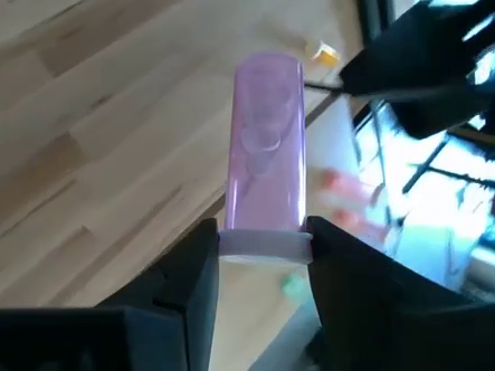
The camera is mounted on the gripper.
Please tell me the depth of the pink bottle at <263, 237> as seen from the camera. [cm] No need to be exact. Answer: 9
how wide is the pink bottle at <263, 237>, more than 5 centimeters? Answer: No.
